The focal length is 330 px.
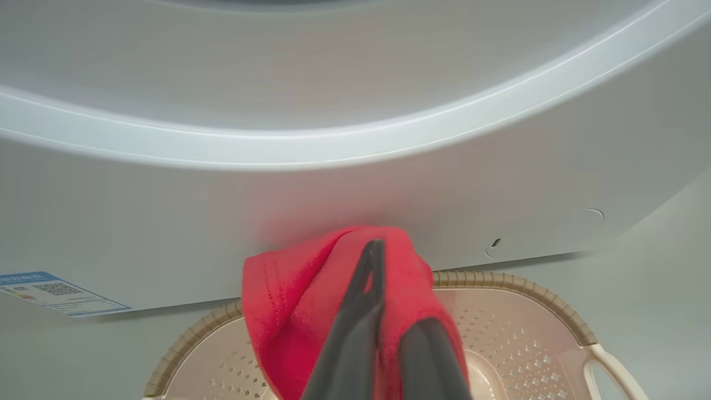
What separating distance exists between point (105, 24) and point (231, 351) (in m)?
0.210

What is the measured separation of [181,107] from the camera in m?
0.163

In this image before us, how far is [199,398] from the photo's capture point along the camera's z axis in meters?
0.228

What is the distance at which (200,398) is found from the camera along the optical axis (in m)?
0.230

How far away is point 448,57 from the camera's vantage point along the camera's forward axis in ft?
0.494

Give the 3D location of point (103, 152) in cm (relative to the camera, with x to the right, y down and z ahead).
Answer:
(-11.8, -2.2, 16.1)

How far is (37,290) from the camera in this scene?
10.65 inches

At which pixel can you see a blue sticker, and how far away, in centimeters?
[50, 292], 27.5 centimeters

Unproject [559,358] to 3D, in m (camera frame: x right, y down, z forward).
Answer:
(0.146, 0.114, 0.219)

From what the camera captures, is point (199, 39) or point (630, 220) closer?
point (199, 39)

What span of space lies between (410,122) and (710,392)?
494mm

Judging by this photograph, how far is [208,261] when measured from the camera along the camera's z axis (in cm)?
26.0

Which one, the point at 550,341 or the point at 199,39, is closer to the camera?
the point at 199,39

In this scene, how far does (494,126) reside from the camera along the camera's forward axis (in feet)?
0.551

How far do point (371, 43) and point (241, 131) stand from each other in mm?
81

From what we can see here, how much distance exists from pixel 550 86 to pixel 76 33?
0.209 metres

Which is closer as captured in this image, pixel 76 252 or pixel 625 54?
pixel 625 54

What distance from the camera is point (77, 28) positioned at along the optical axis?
13.6 centimetres
